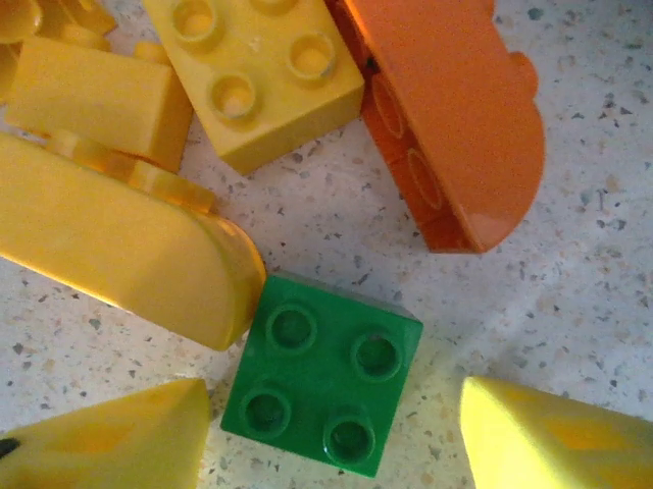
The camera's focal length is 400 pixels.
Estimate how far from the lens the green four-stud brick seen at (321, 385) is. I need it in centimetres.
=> 7.4
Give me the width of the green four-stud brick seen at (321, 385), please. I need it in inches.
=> 1.2
